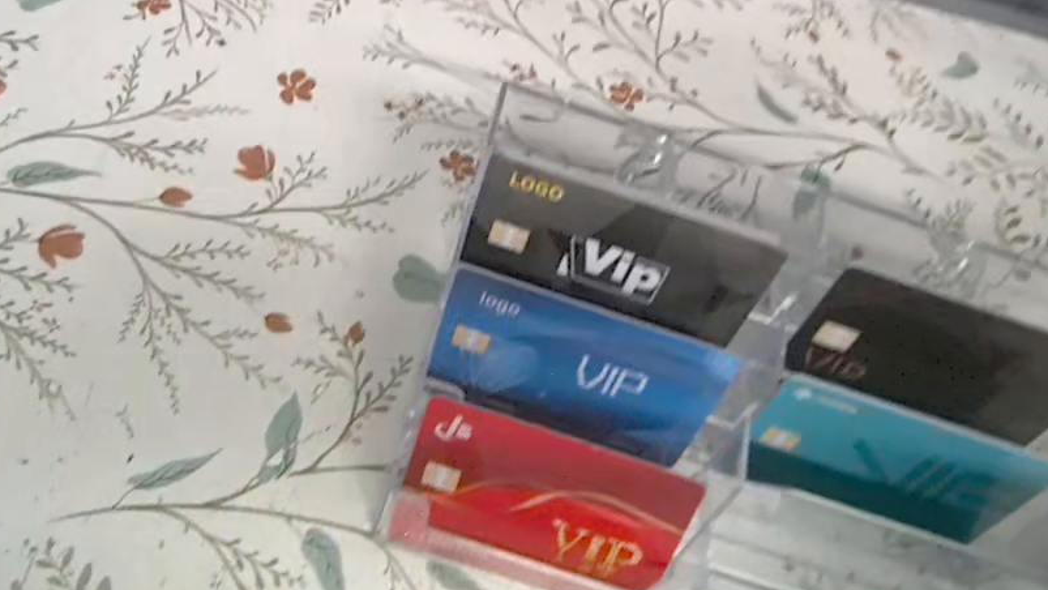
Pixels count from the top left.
A horizontal line sweeps down the photo from the top edge. Which of the blue card seen at (540,357) or the red VIP card seen at (531,492) does it touch first?
[A] the blue card [B] the red VIP card
-> [A] the blue card
If the blue card seen at (540,357) were knocked directly away from the teal credit card seen at (846,449), would it slide toward the left or right edge of the picture?
[A] left [B] right
-> [A] left
If we cropped this photo down to only its right half, would the teal credit card seen at (846,449) still be in it?
[A] yes [B] no
-> [A] yes
